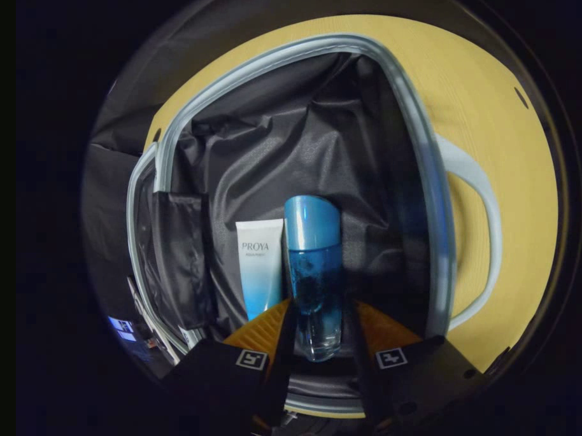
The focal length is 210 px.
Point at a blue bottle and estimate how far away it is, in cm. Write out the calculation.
Location: (313, 258)
Edges: (288, 280), (343, 276)
Size in the image = √((343 - 288)² + (280 - 276)²) = 55 px
True size ≈ 3.6 cm
Depth = focal length · true size / size in the image = 210 · 3.6 / 55 = 13.7 cm
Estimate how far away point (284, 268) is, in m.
0.160
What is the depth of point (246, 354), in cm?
6.5
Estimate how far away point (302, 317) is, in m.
0.124
